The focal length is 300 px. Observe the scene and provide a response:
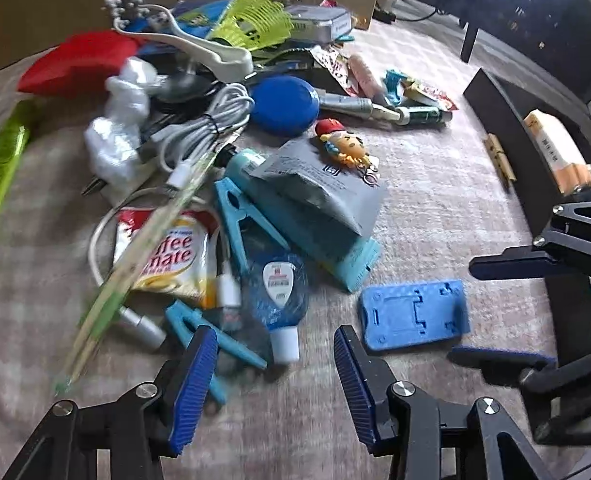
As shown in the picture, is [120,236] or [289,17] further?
[289,17]

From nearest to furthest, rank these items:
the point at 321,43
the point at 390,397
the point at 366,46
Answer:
1. the point at 390,397
2. the point at 321,43
3. the point at 366,46

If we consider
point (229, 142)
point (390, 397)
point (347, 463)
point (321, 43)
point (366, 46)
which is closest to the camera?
point (390, 397)

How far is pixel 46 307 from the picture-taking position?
0.413ft

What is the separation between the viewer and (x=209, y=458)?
116 mm

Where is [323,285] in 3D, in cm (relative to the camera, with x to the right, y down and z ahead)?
(1.5, 2.5, 16.4)

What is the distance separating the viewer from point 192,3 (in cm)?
21.3

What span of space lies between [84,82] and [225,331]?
0.206m

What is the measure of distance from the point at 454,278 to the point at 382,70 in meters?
0.220

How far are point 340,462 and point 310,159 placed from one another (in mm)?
175

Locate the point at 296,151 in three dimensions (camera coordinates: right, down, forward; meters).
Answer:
(0.001, -0.055, 0.180)

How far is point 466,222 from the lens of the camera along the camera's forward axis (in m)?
0.205

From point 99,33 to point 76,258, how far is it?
0.219 m

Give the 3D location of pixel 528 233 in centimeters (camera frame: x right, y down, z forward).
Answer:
(22.3, -0.9, 22.1)

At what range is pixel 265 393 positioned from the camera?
136mm

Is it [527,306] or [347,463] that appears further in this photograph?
[527,306]

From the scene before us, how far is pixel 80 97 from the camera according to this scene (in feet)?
0.551

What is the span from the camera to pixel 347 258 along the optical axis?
16.7 cm

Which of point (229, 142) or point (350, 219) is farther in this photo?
point (229, 142)

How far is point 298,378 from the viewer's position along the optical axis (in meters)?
0.142

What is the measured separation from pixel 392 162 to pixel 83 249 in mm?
220

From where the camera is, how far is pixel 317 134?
197 millimetres

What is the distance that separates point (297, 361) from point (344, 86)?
21.8cm
